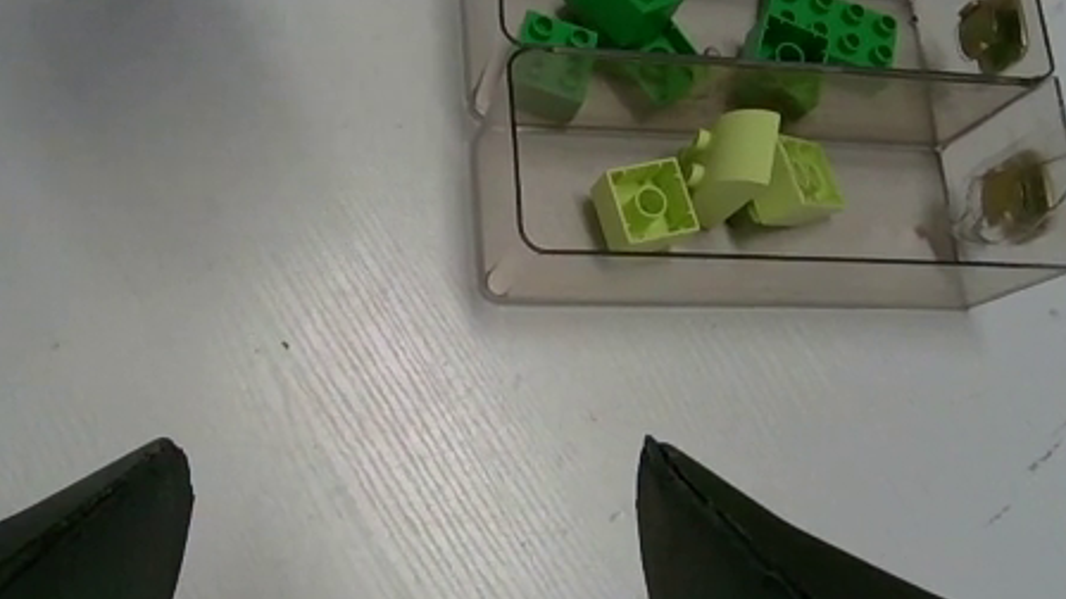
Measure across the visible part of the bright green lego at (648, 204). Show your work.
Physical size ≈ 3.8 cm
Opposite edges: (598, 219), (689, 193)
Size in the image = sqrt((689 - 598)^2 + (219 - 193)^2) = 95 px
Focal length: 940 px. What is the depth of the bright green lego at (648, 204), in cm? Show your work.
Depth = focal length * physical size / size in the image = 940 * 3.8 / 95 = 37.6 cm
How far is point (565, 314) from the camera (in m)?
0.379
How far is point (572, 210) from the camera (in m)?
0.389
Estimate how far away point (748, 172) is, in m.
0.356
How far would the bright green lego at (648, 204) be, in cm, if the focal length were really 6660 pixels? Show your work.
Depth = focal length * physical size / size in the image = 6660 * 3.8 / 95 = 266.4 cm
